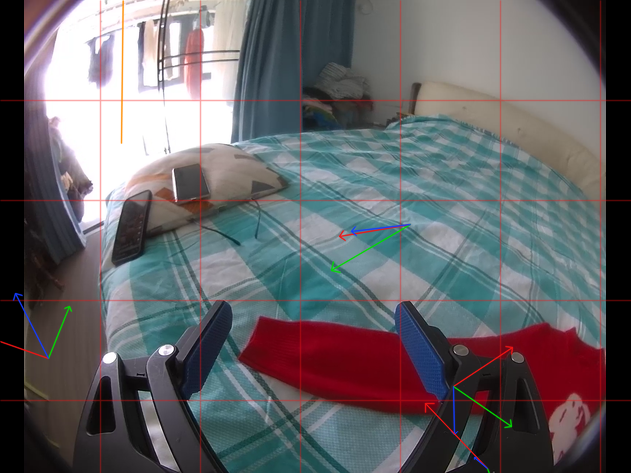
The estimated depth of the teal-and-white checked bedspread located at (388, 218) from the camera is 41.8 cm.
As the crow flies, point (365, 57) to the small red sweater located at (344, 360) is 250.3 cm.
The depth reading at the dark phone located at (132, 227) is 30.9 cm.
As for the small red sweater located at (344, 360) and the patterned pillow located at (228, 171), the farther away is the patterned pillow.
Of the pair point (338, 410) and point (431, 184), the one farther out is point (431, 184).
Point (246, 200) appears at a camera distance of 46.8 cm.
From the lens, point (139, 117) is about 130.4 cm away.
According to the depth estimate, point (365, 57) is 164.9 cm from the camera.
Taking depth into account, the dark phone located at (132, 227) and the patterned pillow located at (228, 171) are 25.6 cm apart.
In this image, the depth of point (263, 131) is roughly 155.8 cm.
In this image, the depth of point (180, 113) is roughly 150.1 cm.
